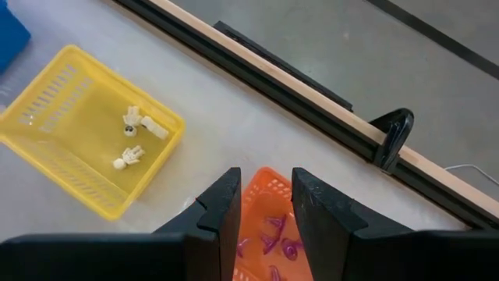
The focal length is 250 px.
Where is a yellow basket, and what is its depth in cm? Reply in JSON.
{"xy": [63, 125], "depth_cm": 28.8}
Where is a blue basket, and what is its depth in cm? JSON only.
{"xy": [14, 34], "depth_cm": 29.6}
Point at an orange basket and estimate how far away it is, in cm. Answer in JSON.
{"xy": [262, 187], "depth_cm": 26.3}
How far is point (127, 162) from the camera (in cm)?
27.8
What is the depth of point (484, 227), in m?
0.277
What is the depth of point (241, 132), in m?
0.303
